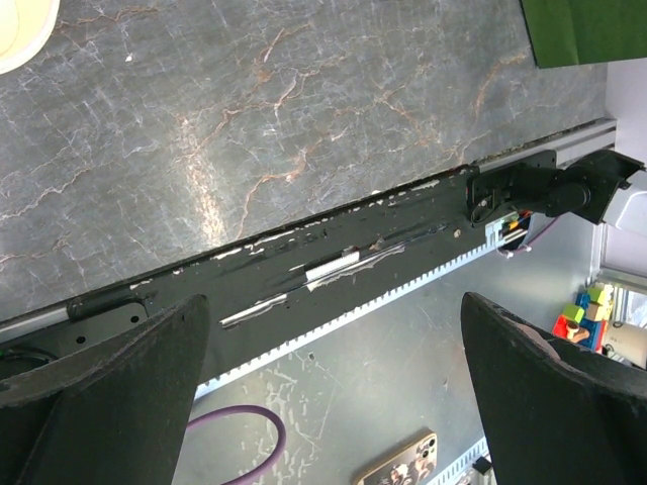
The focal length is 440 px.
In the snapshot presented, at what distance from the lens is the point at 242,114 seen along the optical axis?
14.83 inches

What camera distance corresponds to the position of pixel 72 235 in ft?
1.071

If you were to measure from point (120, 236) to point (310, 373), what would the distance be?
0.248 metres

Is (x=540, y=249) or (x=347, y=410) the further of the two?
(x=540, y=249)

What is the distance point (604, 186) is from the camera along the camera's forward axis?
1.581ft

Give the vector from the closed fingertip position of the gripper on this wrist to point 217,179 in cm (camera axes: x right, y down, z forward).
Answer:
(-9.3, -7.3, 22.8)

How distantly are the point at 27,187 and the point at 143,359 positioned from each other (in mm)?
270

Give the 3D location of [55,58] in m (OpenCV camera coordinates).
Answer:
(-0.180, -0.124, 0.297)

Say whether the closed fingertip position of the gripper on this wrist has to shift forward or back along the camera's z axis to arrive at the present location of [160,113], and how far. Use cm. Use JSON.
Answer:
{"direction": "forward", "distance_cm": 19.1}

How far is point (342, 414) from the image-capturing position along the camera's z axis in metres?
0.523

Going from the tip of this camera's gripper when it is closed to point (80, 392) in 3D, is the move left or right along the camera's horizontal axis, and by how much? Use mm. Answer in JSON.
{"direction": "left", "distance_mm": 45}

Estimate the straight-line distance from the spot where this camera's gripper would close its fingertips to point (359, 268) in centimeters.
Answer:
33.9

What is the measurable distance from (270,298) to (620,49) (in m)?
0.492

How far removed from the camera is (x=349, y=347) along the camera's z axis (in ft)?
1.654

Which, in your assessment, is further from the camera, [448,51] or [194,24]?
[448,51]

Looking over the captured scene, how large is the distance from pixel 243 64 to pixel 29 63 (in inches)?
5.91

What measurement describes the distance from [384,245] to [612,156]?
29.4 cm

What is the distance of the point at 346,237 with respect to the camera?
18.48 inches

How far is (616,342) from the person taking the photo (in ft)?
2.902

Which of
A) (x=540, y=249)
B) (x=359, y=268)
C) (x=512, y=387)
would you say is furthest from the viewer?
(x=540, y=249)

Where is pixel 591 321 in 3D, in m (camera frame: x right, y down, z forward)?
(0.518, 0.153, 0.818)

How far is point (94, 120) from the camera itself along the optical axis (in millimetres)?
318

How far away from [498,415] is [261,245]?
32.3cm

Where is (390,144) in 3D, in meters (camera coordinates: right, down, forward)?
(0.074, -0.107, 0.476)

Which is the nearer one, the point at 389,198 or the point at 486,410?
the point at 486,410

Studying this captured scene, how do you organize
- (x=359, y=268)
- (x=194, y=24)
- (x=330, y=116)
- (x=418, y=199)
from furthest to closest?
(x=418, y=199) > (x=359, y=268) > (x=330, y=116) > (x=194, y=24)

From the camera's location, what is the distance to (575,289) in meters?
0.800
